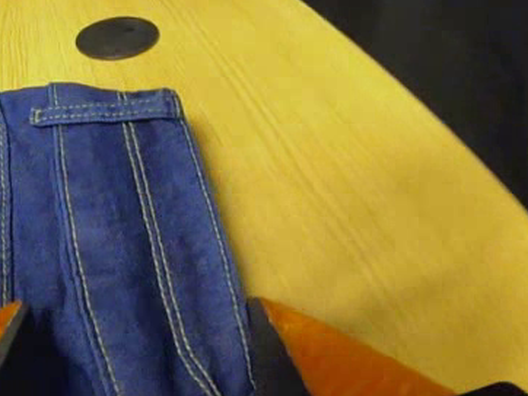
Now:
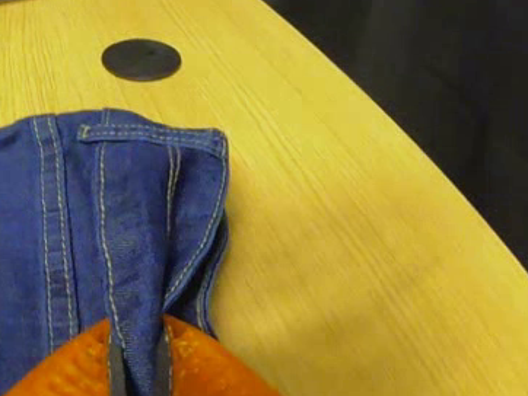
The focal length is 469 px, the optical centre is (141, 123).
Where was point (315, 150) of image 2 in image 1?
[301, 116]
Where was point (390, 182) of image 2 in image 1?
[388, 147]
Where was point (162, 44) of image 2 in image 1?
[141, 19]
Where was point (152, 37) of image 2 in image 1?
[131, 13]
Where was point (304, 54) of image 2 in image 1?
[294, 17]
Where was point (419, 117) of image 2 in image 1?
[446, 82]
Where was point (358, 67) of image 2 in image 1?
[376, 34]
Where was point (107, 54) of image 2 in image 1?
[82, 35]
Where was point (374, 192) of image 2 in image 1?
[368, 159]
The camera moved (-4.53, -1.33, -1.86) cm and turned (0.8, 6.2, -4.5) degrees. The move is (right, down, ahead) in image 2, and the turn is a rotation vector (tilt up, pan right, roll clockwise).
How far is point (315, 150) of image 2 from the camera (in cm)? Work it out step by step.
Match in image 1: (301, 116)
Lens distortion: too large to triangulate
Depth ~ 26.8 cm
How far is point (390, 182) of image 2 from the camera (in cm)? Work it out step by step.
Match in image 1: (388, 147)
Lens distortion: too large to triangulate
Depth ~ 24.3 cm
